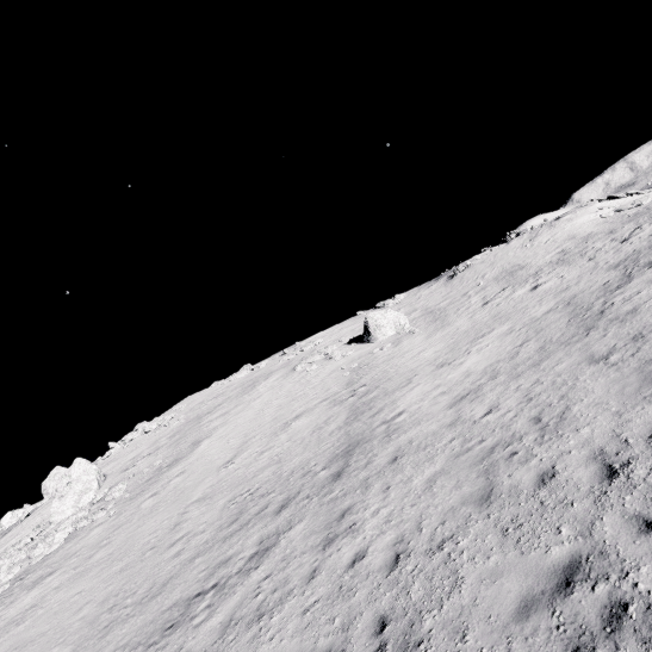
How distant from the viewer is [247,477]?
16.6 metres

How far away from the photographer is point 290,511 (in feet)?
38.9

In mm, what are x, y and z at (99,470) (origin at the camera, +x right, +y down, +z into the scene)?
(-16060, 10233, 26825)

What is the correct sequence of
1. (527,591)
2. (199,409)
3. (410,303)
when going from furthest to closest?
(410,303)
(199,409)
(527,591)

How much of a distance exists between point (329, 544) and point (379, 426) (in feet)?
19.8

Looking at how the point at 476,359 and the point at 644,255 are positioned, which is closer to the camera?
the point at 476,359

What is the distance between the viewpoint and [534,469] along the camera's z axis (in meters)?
7.66

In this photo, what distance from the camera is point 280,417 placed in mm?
22057

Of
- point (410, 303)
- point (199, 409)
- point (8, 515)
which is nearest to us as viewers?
point (199, 409)

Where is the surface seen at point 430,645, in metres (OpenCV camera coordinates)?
(1.44, 4.43, 5.37)

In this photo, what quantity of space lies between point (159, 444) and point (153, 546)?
15520 mm

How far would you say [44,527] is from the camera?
24.0 m

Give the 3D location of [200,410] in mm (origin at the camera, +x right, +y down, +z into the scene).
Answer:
(-10732, 7259, 32465)

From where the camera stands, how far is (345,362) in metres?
26.7

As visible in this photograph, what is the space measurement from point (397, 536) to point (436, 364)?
1110cm

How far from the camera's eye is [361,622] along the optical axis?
21.1ft

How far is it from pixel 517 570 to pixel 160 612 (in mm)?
9661

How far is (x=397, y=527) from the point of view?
27.6 ft

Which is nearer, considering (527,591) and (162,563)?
(527,591)

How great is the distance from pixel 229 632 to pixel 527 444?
7588mm

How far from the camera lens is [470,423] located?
1112 centimetres

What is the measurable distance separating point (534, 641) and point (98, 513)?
23326 mm

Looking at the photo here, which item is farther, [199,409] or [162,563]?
[199,409]
